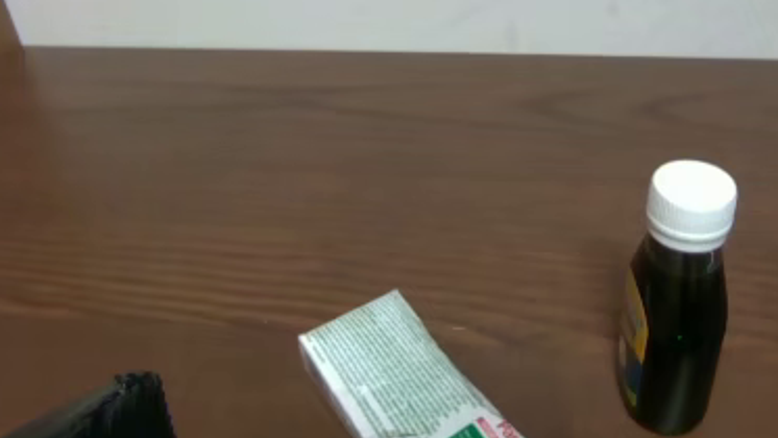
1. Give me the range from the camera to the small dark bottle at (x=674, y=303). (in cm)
approx. 24.3 centimetres
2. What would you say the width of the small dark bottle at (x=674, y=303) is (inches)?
approx. 1.4 inches
